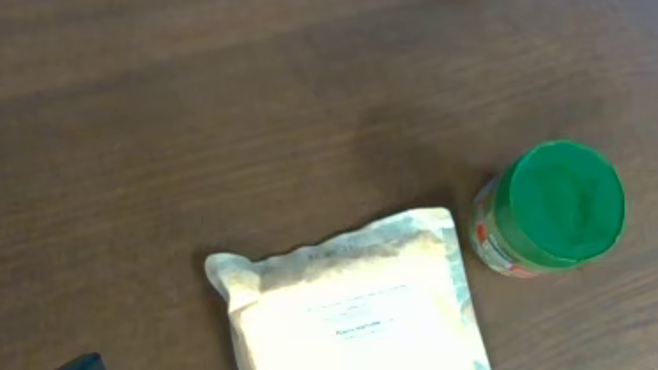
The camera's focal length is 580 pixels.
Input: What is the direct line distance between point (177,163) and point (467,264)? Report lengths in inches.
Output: 7.6 inches
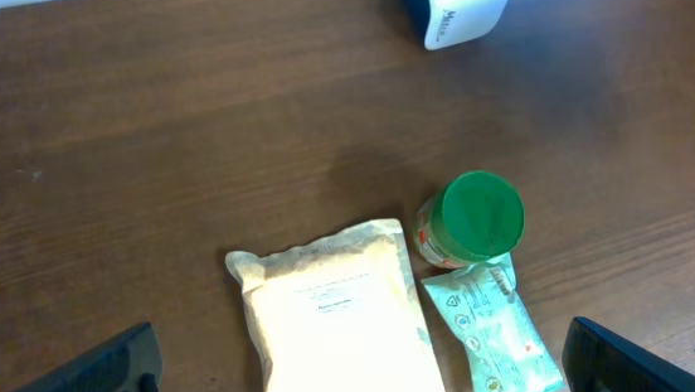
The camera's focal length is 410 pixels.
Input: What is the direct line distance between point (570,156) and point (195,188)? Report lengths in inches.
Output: 14.6 inches
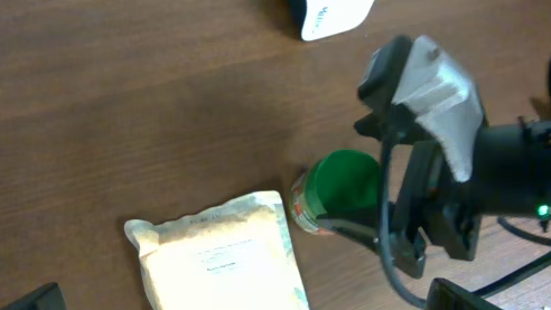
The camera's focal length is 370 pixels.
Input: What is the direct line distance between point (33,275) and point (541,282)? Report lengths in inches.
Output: 20.5 inches
